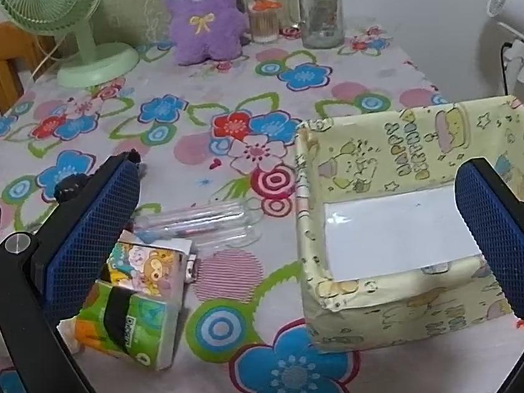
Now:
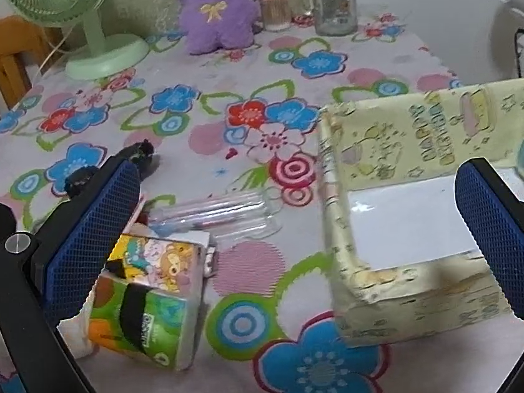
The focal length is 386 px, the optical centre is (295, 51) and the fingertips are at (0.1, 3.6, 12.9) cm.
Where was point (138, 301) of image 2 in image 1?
[122, 304]
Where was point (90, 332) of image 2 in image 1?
[77, 332]
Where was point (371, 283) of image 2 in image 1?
[334, 294]
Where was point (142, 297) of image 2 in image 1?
[126, 300]
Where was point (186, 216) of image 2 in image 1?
[169, 224]
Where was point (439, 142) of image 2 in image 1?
[414, 158]
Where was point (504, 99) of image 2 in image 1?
[479, 117]
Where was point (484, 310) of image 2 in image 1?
[450, 322]
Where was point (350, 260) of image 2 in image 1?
[316, 270]
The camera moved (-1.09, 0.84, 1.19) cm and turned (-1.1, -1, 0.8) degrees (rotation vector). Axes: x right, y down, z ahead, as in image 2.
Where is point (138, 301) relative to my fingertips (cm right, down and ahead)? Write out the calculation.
Match in image 1: (122, 304)
Lens distortion: too large to triangulate
Depth ~ 19.6 cm
Right of the camera ~ -10.2 cm
Down from the camera ~ 16.2 cm
From the fingertips = (right, down, depth) - fingertips = (-10.2, 16.2, 19.6) - (0.1, 3.6, 12.9) = (-10.3, 12.6, 6.7) cm
Between the fingers? no
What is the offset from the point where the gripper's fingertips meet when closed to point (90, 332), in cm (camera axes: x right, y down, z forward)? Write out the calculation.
Match in image 1: (77, 332)
Lens distortion: too large to triangulate
Depth ~ 18.4 cm
Right of the camera ~ -14.1 cm
Down from the camera ~ 19.3 cm
From the fingertips = (right, down, depth) - fingertips = (-14.1, 19.3, 18.4) - (0.1, 3.6, 12.9) = (-14.2, 15.7, 5.5) cm
Between the fingers? no
